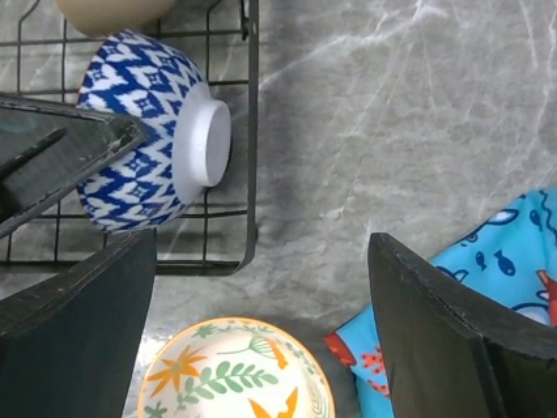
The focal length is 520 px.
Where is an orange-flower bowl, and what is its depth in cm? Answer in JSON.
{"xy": [236, 412], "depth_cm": 35.6}
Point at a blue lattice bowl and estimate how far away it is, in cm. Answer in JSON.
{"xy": [137, 77], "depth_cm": 25.3}
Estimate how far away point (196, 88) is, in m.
0.274
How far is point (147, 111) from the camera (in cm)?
25.0
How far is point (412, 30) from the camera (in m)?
0.369
